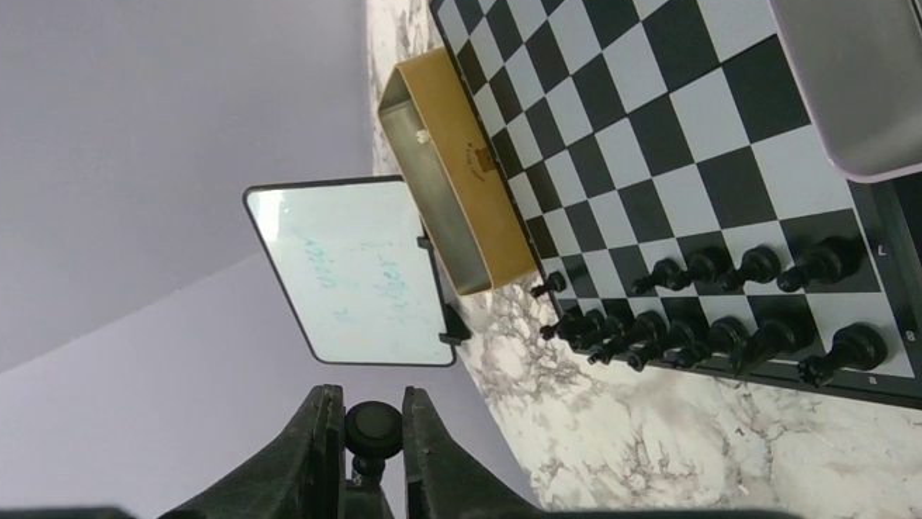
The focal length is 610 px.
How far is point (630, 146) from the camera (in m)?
0.300
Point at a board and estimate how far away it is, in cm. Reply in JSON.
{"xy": [339, 228], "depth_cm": 70.3}
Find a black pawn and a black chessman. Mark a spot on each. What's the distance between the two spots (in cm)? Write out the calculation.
Black pawn: at (827, 263), depth ~ 21.6 cm
Black chessman: at (860, 348), depth ~ 21.8 cm
Offset across the image ~ 3.3 cm
Depth offset = 21.8 - 21.6 = 0.2 cm
Total distance = sqrt(offset across the image**2 + depth offset**2) = sqrt(3.3**2 + 0.2**2) = 3.3 cm
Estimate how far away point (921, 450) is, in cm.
24.1
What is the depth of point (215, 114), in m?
0.669
